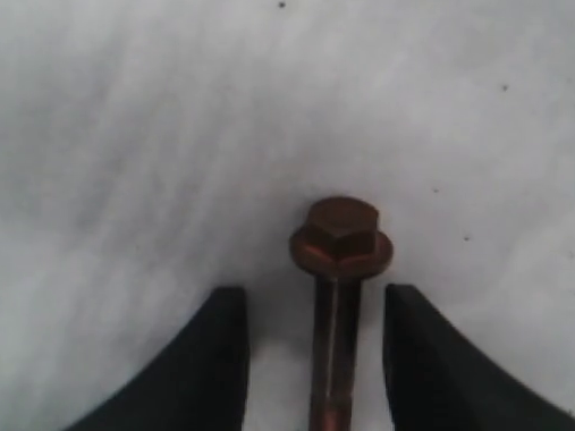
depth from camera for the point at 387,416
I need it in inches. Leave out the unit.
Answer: 5.8
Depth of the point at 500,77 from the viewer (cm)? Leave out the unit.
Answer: 11.8
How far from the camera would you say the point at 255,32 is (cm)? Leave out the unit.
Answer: 10.2
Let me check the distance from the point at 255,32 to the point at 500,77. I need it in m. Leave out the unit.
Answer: 0.054
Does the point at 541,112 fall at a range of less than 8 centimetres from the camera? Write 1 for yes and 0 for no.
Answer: 0
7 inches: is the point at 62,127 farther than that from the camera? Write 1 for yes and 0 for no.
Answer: 0
